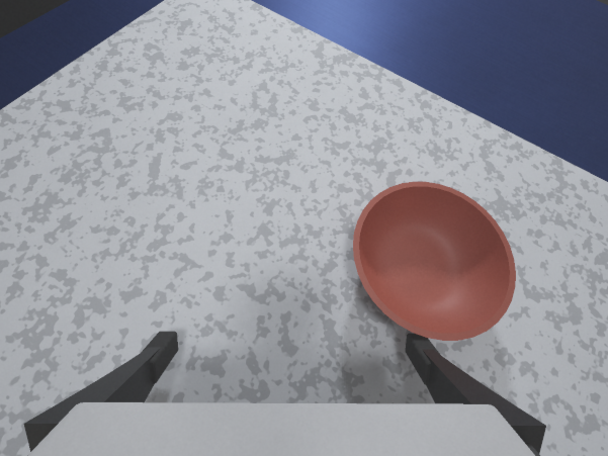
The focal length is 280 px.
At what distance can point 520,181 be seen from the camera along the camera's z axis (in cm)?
18.2

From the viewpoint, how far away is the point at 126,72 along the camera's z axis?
0.638ft

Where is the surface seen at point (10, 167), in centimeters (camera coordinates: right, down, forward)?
(-17.3, -3.6, 16.1)

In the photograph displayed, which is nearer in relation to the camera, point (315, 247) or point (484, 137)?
point (315, 247)

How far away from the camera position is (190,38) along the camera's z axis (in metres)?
0.211

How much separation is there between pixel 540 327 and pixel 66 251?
0.255m

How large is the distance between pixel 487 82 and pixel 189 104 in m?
0.223

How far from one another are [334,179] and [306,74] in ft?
0.298

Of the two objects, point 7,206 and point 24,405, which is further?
point 7,206

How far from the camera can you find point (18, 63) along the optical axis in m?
0.193

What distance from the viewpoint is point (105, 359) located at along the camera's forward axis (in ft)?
0.419

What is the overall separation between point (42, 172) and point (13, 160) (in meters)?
0.021

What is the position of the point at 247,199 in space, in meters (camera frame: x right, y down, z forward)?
(-0.034, -0.017, 0.164)

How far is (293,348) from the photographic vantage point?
0.135 metres

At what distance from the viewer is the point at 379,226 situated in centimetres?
15.3

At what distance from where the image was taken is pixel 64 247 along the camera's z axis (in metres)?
0.146

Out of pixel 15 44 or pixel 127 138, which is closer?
pixel 127 138

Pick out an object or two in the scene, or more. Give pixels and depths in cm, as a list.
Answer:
- bowl [434,261]: 15.3 cm
